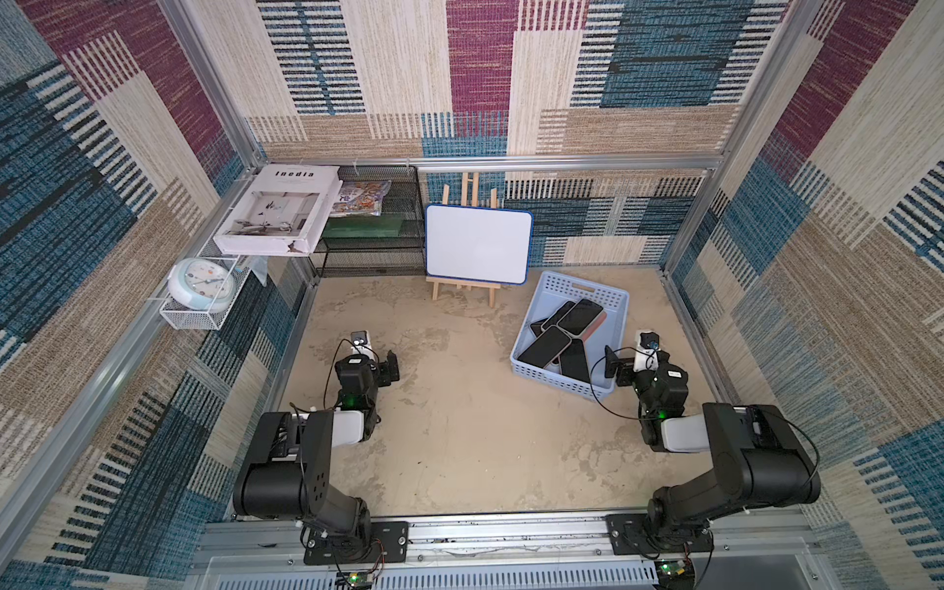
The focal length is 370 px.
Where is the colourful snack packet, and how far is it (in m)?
(364, 198), 0.858 m
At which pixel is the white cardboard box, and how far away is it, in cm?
(285, 209), 76.6 cm
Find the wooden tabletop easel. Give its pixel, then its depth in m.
(491, 287), 1.090 m
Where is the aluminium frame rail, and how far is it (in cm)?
(552, 552), 73.8 cm
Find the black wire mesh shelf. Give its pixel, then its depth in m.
(391, 244), 1.170 m
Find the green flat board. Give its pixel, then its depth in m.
(384, 225), 1.086 m
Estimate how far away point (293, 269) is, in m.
1.167
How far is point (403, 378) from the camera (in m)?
0.985
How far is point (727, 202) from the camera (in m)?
0.982
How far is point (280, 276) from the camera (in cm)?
109.2
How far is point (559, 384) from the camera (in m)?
0.939
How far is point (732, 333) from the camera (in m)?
0.977
